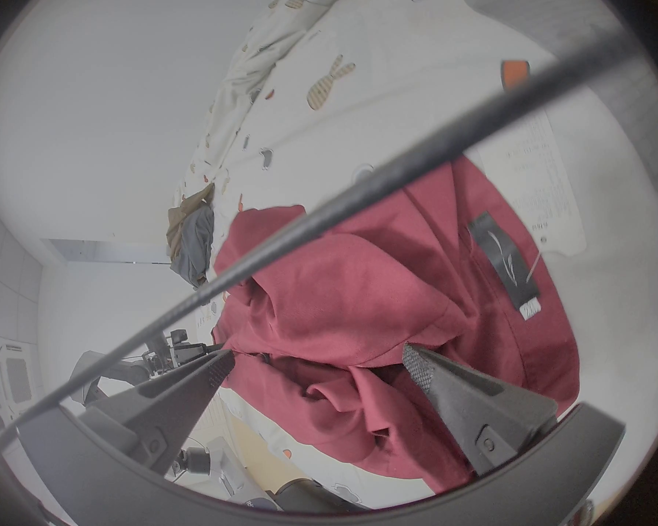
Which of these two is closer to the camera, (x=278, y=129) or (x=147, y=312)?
(x=278, y=129)

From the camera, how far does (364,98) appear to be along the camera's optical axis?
0.148 metres

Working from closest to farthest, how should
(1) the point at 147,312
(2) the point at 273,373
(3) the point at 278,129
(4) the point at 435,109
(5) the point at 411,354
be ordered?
(5) the point at 411,354 < (4) the point at 435,109 < (2) the point at 273,373 < (3) the point at 278,129 < (1) the point at 147,312

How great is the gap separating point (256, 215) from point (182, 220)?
0.696 m

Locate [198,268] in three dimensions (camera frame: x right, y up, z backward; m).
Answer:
(-0.487, -0.022, -0.625)

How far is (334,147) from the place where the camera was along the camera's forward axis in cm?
17.9

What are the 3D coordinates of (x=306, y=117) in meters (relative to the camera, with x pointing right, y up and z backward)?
(-0.029, 0.197, -0.218)

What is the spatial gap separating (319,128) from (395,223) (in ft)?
0.558

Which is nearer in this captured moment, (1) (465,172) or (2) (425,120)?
(1) (465,172)

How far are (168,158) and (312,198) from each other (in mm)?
1391

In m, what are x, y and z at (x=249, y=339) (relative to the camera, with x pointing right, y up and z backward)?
(-0.087, -0.085, -0.193)

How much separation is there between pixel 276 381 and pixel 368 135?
0.221m

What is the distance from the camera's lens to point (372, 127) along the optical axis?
0.145 meters

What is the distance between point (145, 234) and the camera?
152.7cm

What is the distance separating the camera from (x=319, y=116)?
0.645ft

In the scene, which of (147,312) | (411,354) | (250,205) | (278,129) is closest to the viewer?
(411,354)

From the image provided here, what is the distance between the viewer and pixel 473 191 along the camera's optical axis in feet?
0.286

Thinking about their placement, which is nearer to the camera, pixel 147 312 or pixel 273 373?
pixel 273 373

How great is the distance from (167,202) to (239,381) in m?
1.685

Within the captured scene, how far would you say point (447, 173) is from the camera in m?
0.088

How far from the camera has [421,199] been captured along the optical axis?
97 mm

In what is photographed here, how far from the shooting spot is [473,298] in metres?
0.087

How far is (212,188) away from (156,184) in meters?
0.924
